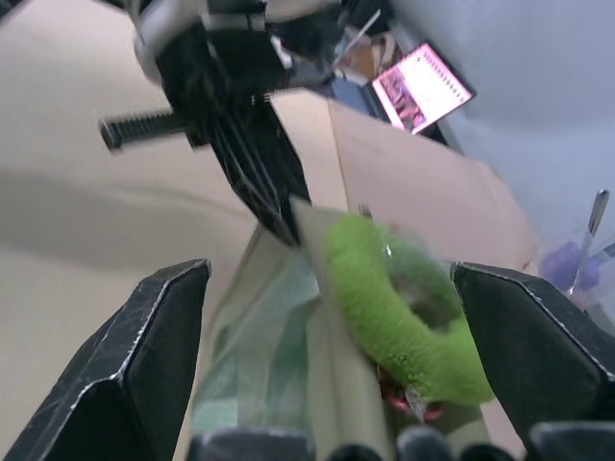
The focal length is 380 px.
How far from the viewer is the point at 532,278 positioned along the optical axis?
0.079 meters

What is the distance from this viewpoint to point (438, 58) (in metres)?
0.946

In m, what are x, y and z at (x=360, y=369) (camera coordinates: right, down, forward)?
(0.016, 0.039, 0.107)

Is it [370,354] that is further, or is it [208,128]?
[208,128]

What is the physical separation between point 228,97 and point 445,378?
14.4cm

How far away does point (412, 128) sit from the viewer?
958 millimetres

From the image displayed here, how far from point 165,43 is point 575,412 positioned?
0.193 meters

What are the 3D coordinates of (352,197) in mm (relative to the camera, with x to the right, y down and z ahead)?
(62, -44, 495)

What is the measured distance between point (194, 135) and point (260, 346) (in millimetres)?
110

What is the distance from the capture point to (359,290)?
109 mm

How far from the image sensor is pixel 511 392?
7.8 centimetres

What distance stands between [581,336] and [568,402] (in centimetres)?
1.1

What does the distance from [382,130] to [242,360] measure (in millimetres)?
589

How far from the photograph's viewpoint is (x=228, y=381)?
0.201 metres

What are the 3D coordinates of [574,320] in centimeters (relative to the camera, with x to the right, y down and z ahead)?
(4.7, 1.6, 6.6)

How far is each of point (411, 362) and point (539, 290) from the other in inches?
1.65

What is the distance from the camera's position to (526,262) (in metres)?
0.575

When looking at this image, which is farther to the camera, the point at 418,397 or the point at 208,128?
the point at 208,128

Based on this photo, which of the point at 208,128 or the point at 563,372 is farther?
the point at 208,128

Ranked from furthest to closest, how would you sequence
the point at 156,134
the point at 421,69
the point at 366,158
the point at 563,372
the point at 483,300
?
the point at 421,69
the point at 366,158
the point at 156,134
the point at 483,300
the point at 563,372

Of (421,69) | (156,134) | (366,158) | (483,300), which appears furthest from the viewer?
(421,69)

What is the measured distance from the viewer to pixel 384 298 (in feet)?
0.358

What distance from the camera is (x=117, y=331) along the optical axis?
0.210 feet
